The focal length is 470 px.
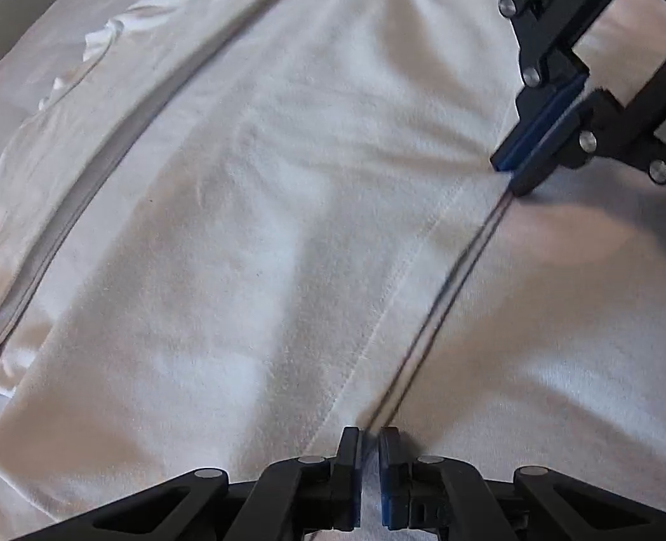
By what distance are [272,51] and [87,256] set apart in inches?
6.59

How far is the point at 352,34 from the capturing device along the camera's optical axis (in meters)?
0.262

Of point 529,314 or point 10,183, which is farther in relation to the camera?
point 10,183

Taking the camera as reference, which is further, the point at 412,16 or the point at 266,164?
the point at 412,16

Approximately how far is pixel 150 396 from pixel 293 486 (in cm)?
10.6

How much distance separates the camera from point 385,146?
0.675 ft

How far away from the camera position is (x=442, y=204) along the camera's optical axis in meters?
0.182

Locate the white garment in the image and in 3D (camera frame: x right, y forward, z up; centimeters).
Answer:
(257, 233), at (-3.2, 20.2, 1.6)

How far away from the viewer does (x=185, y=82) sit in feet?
1.018

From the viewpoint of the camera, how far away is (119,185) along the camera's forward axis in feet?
0.911

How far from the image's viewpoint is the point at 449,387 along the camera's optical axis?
0.150m

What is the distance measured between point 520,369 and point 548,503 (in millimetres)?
76

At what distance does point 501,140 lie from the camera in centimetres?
18.7

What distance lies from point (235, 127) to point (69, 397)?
0.157 meters

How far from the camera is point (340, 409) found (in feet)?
0.499

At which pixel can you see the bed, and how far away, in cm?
(625,335), 13.6 cm

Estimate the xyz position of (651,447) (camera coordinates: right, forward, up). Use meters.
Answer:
(0.099, 0.117, -0.053)

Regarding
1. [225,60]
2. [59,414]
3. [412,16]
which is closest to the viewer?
[59,414]

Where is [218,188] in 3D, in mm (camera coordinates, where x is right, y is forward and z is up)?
(-56, 224, 40)
